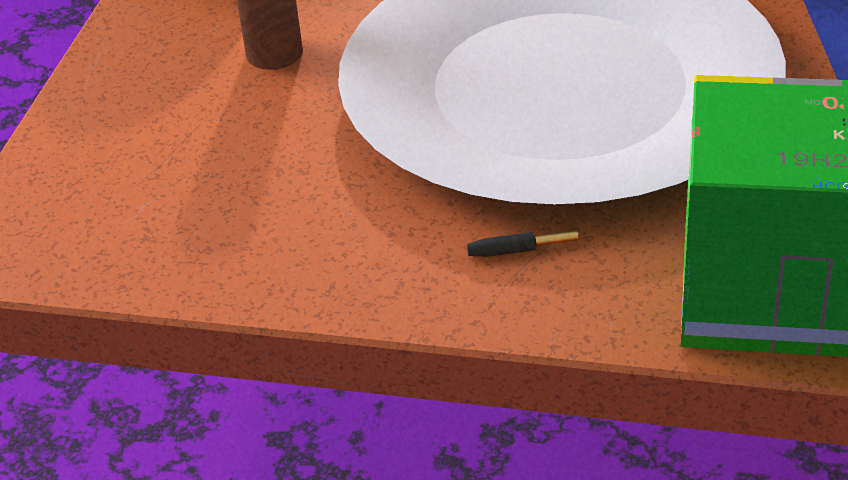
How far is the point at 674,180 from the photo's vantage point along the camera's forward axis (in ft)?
2.06

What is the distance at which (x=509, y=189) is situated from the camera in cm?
63.2

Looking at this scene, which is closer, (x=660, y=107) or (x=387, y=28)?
(x=660, y=107)

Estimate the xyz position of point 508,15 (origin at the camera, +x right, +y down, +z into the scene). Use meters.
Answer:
(0.040, -0.106, 0.744)

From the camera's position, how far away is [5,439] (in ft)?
5.27

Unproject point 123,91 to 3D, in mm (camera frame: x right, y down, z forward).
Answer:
(-138, -68, 726)

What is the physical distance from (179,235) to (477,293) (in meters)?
0.13

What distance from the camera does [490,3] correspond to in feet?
2.45

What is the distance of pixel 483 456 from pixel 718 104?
40.25 inches

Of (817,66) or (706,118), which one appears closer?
(706,118)

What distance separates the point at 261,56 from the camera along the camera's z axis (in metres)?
0.73

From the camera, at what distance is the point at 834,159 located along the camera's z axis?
0.53 meters

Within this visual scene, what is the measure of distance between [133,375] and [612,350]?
45.28 inches

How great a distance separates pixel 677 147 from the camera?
25.61 inches

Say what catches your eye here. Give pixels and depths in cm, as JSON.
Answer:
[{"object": "plug", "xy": [517, 243], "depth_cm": 61.9}]

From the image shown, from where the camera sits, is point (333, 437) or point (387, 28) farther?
point (333, 437)

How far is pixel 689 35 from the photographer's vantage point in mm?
716

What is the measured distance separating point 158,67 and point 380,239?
169mm
